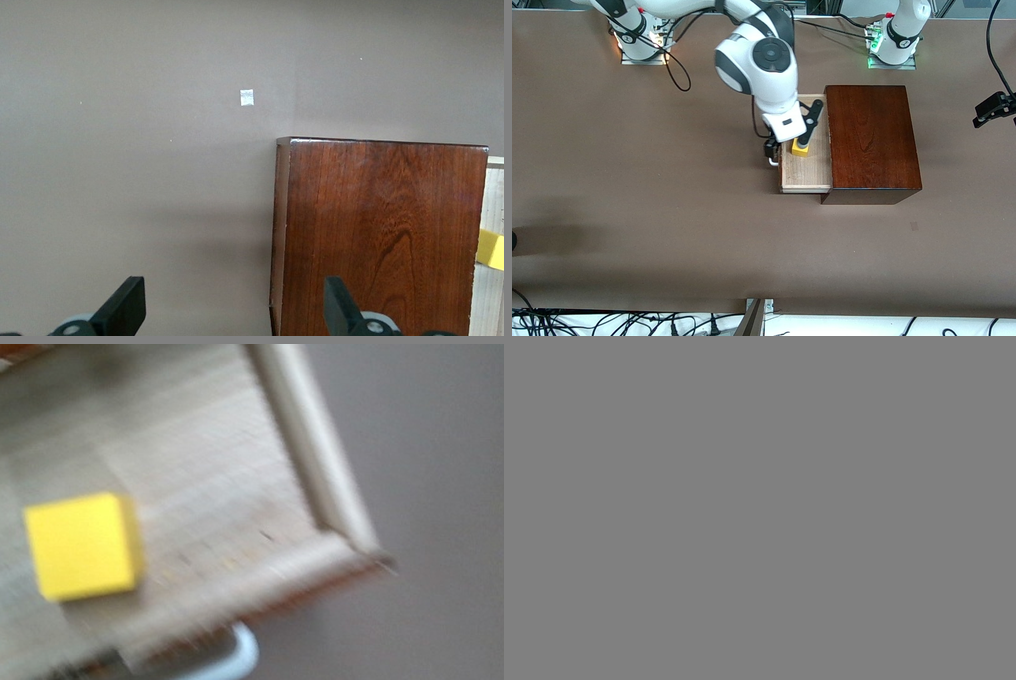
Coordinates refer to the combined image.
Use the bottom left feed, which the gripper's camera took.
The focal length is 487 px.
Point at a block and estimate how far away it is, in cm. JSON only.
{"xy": [84, 546], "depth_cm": 25.2}
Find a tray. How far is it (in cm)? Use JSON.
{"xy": [204, 432], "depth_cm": 29.4}
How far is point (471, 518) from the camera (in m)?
0.420
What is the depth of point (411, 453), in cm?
41.8
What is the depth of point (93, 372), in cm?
29.0
